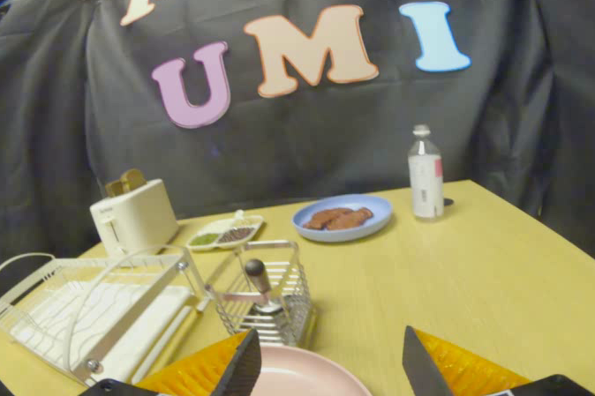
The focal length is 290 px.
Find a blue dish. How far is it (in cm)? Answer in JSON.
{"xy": [352, 202], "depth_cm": 64.9}
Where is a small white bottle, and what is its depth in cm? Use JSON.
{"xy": [426, 175], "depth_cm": 51.2}
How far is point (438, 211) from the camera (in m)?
0.54
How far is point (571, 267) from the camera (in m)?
0.31
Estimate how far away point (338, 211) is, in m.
0.61
